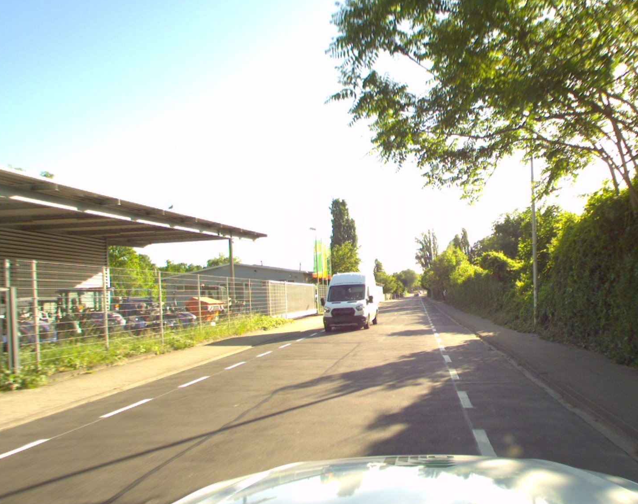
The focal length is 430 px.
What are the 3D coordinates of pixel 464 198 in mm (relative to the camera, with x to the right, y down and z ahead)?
(3496, -1280, 9882)

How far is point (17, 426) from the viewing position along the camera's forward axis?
720 cm

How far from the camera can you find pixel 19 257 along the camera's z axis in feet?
73.8

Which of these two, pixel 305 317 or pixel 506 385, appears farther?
pixel 305 317

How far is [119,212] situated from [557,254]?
1497 cm

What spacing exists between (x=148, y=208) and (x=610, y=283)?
15.8m

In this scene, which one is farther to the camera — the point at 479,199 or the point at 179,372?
the point at 179,372

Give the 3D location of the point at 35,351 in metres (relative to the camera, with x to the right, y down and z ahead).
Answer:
(-6.35, 2.35, 11.48)

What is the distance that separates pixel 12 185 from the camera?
45.0 feet

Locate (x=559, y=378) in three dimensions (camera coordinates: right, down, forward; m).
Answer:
(4.06, 2.10, 6.43)

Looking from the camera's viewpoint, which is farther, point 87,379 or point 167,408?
point 87,379

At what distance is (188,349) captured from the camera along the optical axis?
52.0 ft

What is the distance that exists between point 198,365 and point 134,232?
14.1 metres

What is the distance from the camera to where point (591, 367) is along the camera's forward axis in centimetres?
685

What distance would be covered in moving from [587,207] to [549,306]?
171 inches

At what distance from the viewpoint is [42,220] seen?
19.8m

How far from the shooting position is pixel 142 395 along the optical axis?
839cm

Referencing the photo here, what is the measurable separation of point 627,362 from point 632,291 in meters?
1.29

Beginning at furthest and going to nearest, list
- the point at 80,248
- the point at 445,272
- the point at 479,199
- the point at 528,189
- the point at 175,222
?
the point at 445,272
the point at 80,248
the point at 175,222
the point at 528,189
the point at 479,199

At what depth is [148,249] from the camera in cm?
3171

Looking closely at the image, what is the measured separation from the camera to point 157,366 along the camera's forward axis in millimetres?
12611

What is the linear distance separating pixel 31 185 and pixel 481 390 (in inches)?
509

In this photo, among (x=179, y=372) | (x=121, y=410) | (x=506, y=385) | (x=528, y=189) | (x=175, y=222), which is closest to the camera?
(x=506, y=385)
